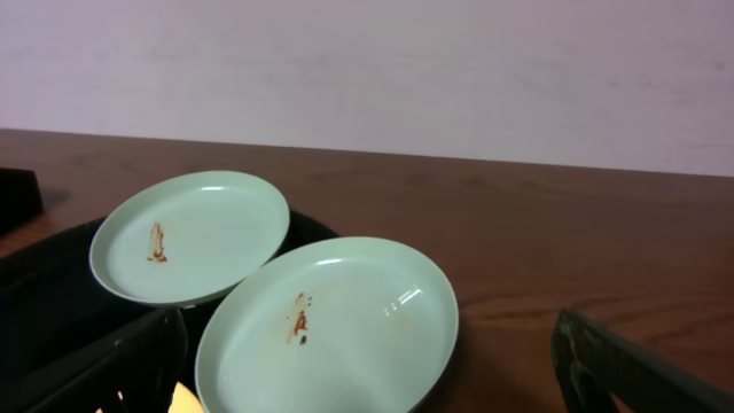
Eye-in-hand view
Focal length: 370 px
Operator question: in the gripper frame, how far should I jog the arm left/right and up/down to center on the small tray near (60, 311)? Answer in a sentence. The alignment correction needed for the small tray near (60, 311) in the gripper frame is 26.4cm to the left and 14.5cm down.
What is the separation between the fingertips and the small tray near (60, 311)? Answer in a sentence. Measured from the fingertips, the small tray is 34.9cm away.
